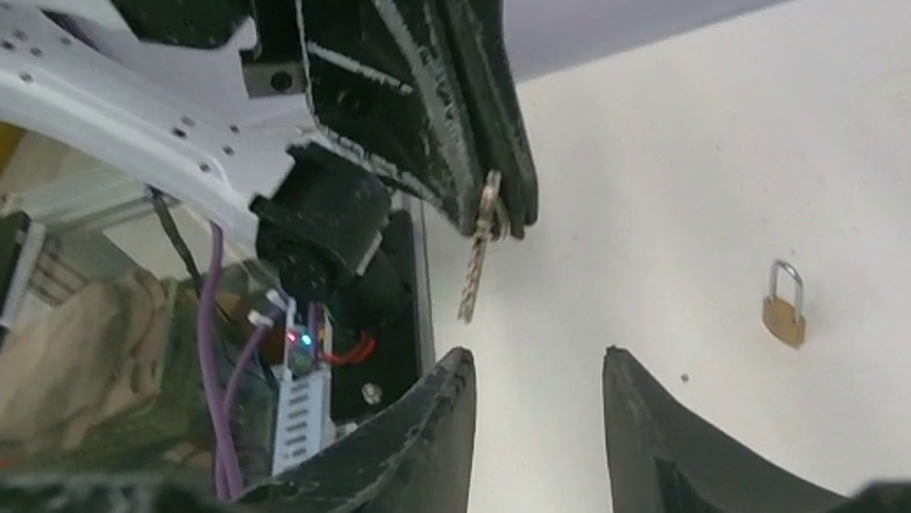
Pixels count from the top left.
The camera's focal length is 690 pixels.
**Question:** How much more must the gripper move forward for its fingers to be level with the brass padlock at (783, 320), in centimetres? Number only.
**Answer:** 17.7

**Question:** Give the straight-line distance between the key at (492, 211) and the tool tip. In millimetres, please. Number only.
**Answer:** 34

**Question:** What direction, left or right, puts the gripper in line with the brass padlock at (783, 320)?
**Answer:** right

